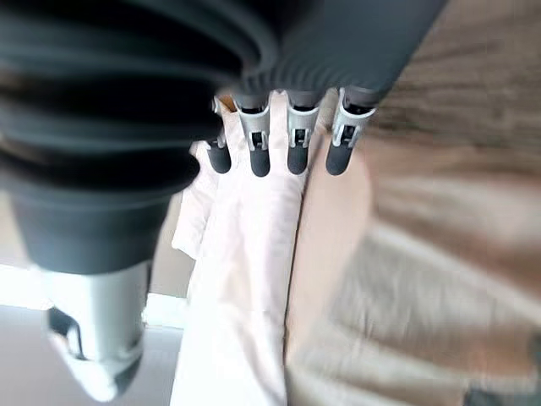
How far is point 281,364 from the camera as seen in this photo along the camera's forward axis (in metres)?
0.373

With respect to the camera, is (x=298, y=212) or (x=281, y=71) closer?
(x=281, y=71)

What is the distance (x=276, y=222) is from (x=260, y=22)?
385 mm

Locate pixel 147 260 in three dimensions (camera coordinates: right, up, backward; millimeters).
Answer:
(-37, -15, -90)

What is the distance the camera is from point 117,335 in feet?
0.341

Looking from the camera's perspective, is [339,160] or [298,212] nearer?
[339,160]

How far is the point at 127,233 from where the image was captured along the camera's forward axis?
7.4 cm

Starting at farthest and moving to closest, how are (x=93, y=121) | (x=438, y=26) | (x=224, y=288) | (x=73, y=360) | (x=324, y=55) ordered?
(x=438, y=26), (x=224, y=288), (x=73, y=360), (x=324, y=55), (x=93, y=121)

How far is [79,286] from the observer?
0.082 m

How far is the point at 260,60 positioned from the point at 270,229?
1.237 ft

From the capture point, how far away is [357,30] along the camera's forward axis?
6.6 cm

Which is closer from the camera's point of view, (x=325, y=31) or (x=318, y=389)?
(x=325, y=31)

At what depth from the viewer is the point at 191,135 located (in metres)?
0.069

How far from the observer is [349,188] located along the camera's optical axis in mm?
334

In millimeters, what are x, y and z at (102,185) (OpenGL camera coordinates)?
(-36, 7, -61)

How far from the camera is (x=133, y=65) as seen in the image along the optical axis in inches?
2.02

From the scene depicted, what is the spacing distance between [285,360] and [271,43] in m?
0.390

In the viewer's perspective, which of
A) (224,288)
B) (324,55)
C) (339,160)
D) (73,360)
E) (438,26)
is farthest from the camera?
(438,26)

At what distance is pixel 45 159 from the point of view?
5.9 centimetres

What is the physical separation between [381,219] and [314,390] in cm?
24.1

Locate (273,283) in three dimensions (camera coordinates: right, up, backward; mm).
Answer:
(23, -103, -411)

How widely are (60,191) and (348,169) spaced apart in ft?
1.099

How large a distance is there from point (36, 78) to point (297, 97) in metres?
0.101
